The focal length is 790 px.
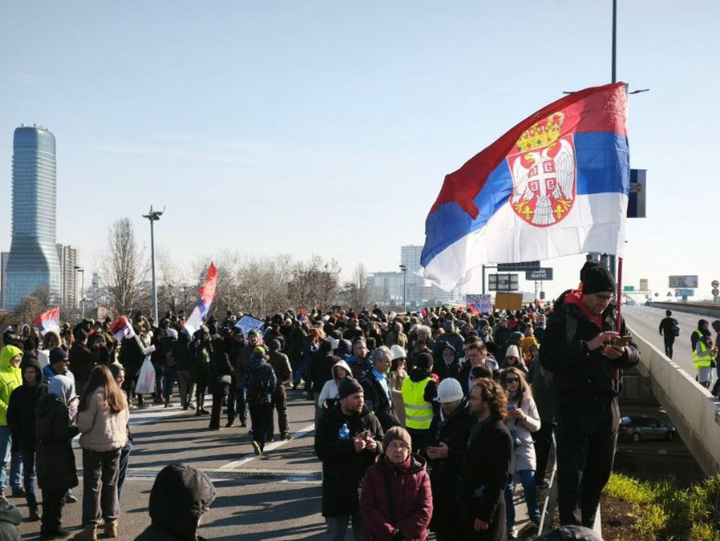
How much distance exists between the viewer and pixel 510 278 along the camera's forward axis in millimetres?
56938

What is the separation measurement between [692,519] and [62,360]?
7818 mm

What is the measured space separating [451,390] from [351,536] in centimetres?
263

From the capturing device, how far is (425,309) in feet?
97.6

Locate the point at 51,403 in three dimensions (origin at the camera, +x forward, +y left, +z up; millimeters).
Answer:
(8586, 3344, -1441)

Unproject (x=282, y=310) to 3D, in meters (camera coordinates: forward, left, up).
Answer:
(78.94, 7.75, -4.00)

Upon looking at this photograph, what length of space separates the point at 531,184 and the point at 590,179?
0.62 metres

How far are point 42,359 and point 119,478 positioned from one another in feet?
21.0

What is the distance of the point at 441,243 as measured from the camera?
309 inches

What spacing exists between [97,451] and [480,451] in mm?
4473

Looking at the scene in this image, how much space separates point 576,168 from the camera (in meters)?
7.08

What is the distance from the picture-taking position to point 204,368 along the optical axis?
17.0m

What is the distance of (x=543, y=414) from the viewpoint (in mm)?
9906

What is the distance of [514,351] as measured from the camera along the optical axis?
1056 cm

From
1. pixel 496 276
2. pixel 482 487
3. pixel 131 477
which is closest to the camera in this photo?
pixel 482 487

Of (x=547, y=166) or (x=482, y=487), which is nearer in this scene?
(x=482, y=487)

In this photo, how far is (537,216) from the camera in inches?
288

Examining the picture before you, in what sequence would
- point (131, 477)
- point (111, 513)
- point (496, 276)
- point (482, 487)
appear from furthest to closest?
point (496, 276) → point (131, 477) → point (111, 513) → point (482, 487)

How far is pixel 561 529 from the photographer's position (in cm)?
238

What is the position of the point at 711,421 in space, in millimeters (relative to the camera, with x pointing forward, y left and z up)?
(13578, -6036, -2593)

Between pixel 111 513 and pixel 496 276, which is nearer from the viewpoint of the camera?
pixel 111 513

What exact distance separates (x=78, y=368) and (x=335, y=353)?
17.7 ft
